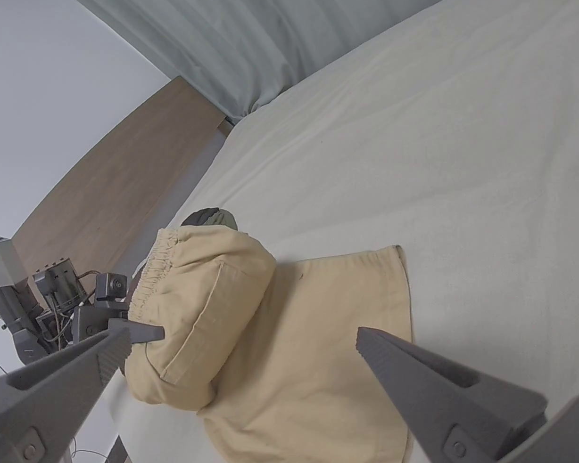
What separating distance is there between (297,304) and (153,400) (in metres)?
0.200

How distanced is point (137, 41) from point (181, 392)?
1641 millimetres

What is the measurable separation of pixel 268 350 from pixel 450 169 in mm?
323

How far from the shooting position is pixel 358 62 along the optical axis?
749 millimetres

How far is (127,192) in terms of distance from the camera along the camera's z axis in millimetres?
898

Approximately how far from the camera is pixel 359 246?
314mm

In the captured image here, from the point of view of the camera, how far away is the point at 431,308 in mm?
217

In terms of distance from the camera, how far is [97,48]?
0.844m

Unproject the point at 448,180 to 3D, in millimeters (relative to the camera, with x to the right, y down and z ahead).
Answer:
(199, -59, 278)

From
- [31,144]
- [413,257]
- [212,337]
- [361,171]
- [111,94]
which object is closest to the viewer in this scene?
[212,337]

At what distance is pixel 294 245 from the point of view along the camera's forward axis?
1.308ft

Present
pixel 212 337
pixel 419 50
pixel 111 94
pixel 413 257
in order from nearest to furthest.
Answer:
pixel 212 337 → pixel 413 257 → pixel 419 50 → pixel 111 94

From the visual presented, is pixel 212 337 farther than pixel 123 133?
No

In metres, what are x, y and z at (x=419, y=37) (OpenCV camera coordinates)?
(0.414, -0.550, 0.562)

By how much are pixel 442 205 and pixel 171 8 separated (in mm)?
1442

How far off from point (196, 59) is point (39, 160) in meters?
0.973

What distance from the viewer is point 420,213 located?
0.924 feet

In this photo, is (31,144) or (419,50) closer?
(419,50)

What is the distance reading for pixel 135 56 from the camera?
3.331 ft

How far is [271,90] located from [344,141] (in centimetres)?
91.3

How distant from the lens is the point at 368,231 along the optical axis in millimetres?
319

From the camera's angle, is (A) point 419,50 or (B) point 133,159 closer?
(A) point 419,50

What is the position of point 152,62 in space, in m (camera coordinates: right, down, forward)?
(-0.776, -0.995, 1.083)
